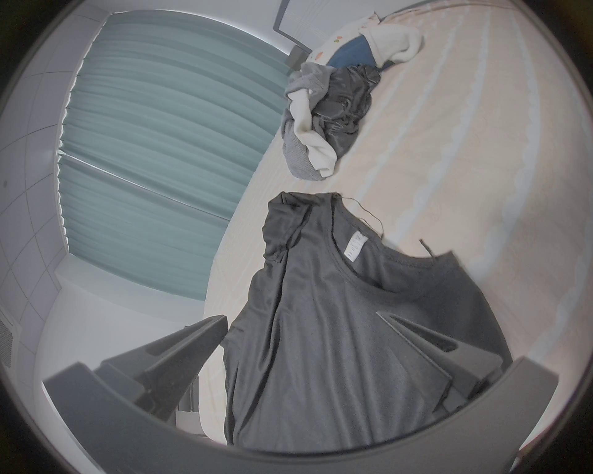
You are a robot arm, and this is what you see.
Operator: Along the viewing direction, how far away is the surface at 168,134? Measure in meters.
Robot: 1.036 m
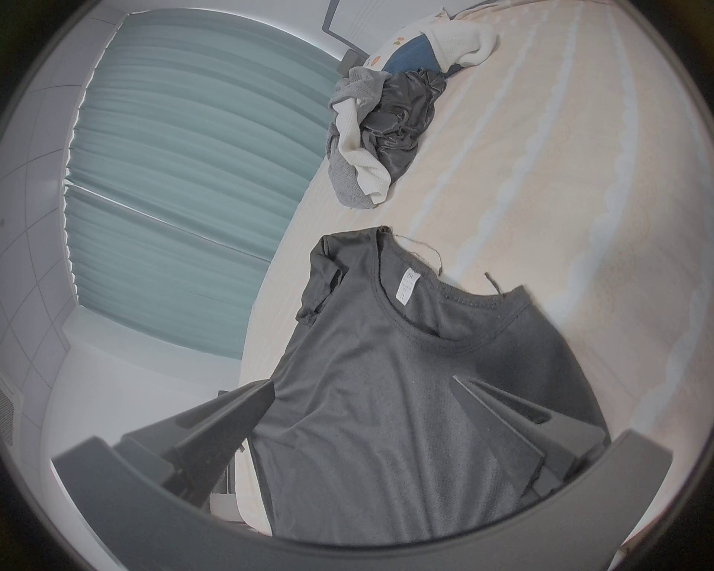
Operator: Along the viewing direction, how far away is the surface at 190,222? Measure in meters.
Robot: 1.249 m
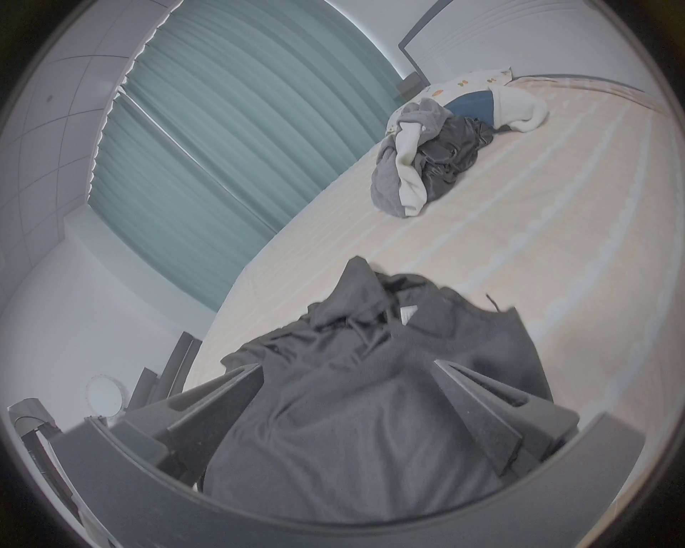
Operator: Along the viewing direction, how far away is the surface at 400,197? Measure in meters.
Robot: 0.295 m
